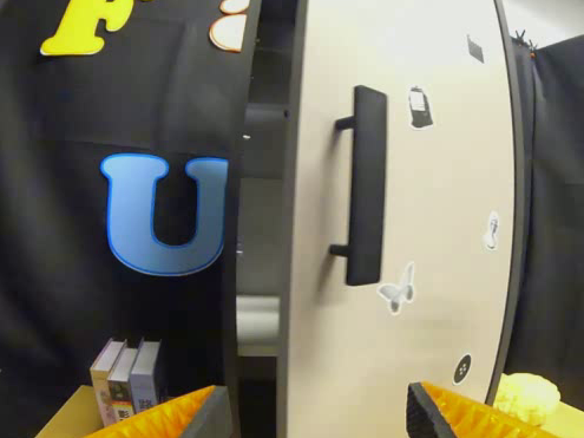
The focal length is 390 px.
24 cm — is pixel <427, 392> closer than that to the camera?
Answer:
Yes
In the actual world, pixel <218, 48> is how far from pixel <542, 105>?
Answer:
119.9 cm
Please report the distance between the lens and pixel <185, 243>.
Answer:
84.3 cm
So how far away from us is pixel <542, 105> in this picture?
Answer:
117.3 cm
Would you say pixel <218, 48> sits under 200 cm away from the camera?
Answer:
Yes
How long would a straight line from pixel <190, 23> to pixel <427, 392> be?
Answer:
100.9 cm
What's the depth of pixel <32, 413> in this frame?
Answer:
71.2 cm
